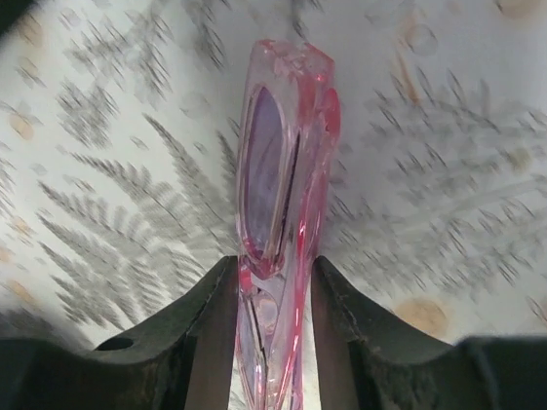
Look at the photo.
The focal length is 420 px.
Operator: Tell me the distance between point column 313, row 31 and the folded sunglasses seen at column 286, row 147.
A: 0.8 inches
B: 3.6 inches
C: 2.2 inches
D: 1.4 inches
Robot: D
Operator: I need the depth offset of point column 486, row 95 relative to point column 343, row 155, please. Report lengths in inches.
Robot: -0.8 inches
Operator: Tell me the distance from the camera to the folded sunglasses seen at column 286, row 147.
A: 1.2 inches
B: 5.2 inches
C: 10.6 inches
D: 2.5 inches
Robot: B
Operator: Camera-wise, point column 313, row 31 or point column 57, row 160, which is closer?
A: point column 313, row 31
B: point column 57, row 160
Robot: A
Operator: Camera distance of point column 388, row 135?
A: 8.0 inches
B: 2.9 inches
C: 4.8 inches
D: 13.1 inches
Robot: C
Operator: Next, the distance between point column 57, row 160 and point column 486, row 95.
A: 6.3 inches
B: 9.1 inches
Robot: A
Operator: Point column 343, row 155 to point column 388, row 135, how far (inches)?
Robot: 0.6 inches
